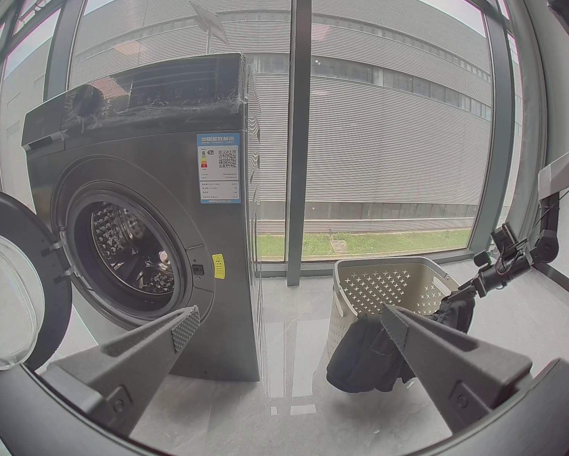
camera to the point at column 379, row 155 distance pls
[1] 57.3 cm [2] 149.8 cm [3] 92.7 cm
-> 3
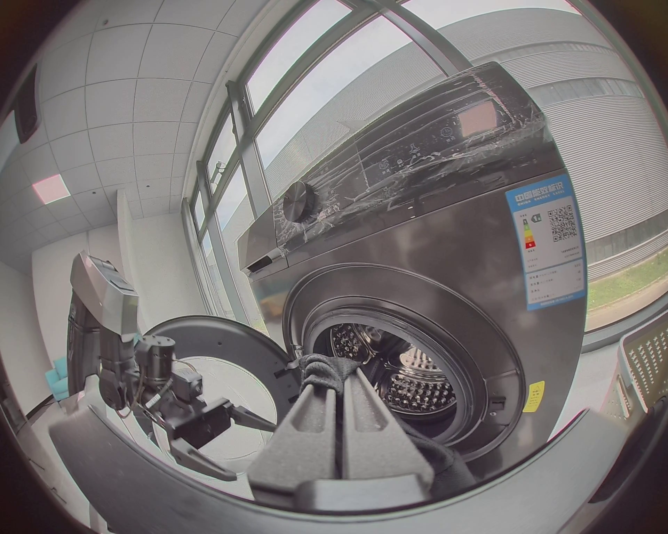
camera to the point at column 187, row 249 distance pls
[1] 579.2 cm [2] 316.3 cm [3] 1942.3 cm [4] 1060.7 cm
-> 2
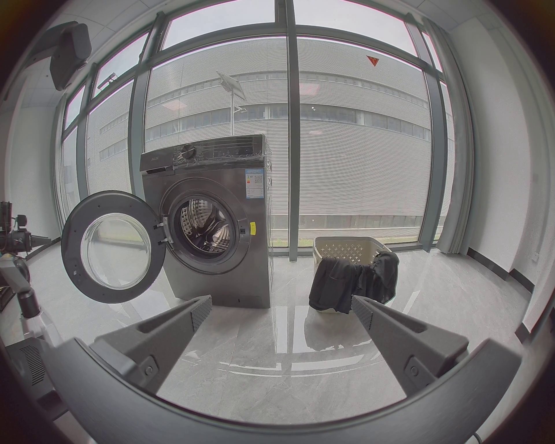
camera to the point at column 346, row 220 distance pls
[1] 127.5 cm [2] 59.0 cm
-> 1
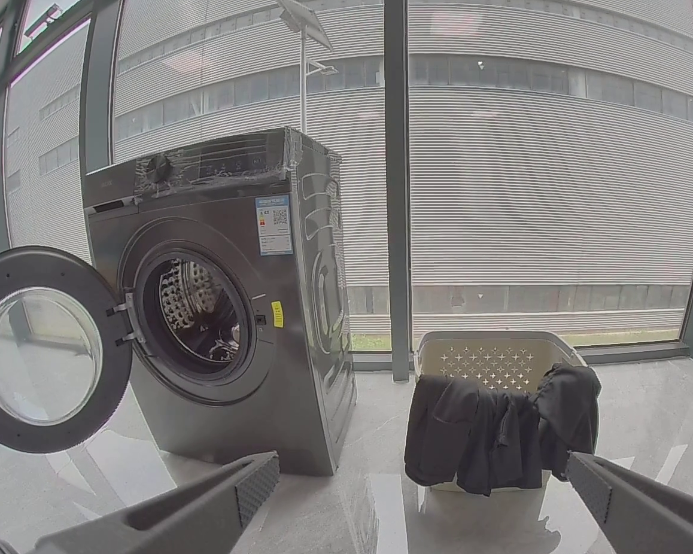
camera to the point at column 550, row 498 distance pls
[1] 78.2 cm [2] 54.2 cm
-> 2
